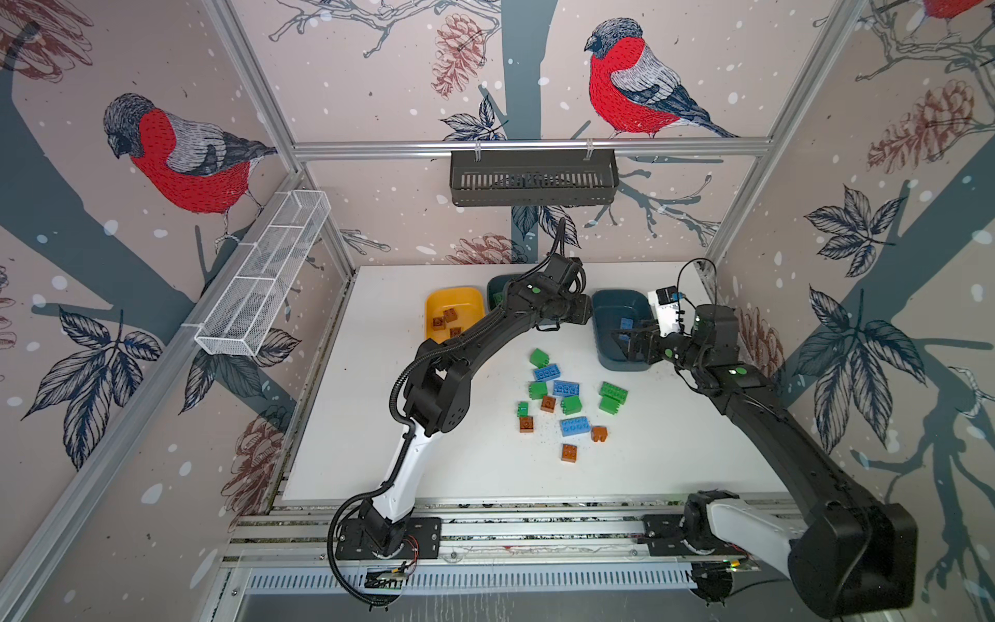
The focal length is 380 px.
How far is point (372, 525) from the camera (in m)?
0.644
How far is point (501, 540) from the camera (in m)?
0.756
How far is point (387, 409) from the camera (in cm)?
50.2
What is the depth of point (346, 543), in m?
0.736
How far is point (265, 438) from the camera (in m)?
0.867
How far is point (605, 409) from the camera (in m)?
0.921
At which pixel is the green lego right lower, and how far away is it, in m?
(607, 404), 0.932 m
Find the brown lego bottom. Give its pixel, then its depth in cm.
(569, 452), 83.9 cm
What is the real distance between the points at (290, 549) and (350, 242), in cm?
83.1
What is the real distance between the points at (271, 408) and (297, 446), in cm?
11.2
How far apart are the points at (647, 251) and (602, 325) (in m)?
0.337
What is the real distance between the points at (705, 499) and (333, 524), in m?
0.672
